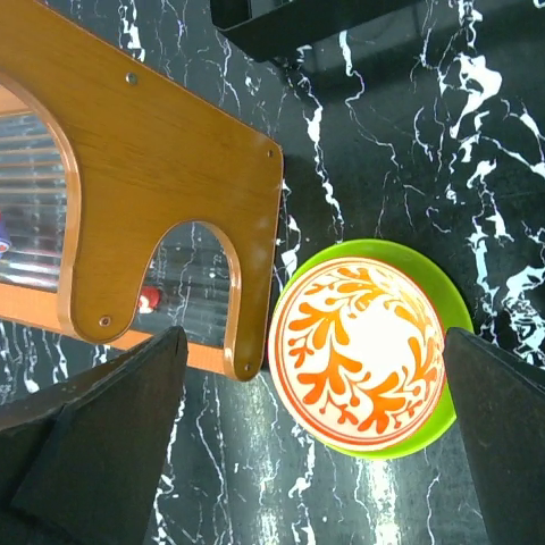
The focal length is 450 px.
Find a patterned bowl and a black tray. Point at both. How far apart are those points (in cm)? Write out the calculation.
Patterned bowl: pixel (359, 353), depth ≈ 30.9 cm
Black tray: pixel (315, 23), depth ≈ 31.5 cm
Offset across the image ≈ 23.6 cm
Depth offset = 31.5 - 30.9 = 0.6 cm
Total distance = √(offset across the image² + depth offset²) = √(23.6² + 0.6²) = 23.6 cm
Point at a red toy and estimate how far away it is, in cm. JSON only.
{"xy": [150, 298], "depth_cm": 38.3}
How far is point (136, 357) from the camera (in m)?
0.11
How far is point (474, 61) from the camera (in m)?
0.30
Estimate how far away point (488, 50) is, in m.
0.30
